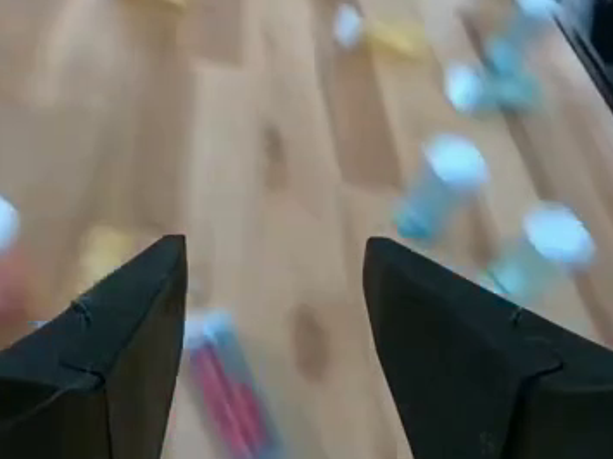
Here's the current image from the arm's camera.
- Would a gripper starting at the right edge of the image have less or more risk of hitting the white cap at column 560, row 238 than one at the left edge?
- more
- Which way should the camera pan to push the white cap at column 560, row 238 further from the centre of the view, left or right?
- left
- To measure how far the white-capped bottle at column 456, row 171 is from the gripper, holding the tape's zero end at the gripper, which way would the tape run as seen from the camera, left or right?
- right
